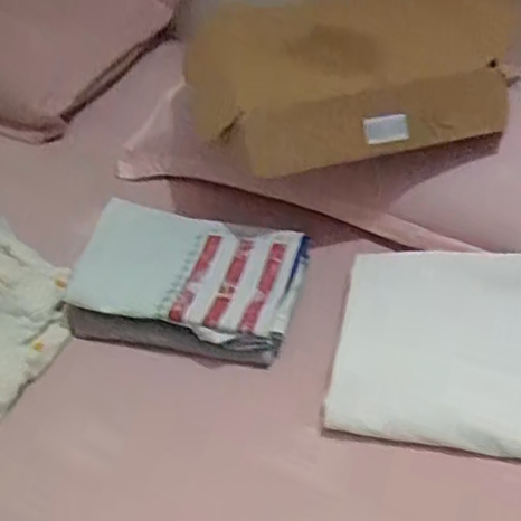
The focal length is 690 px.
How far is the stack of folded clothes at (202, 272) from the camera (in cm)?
85.1
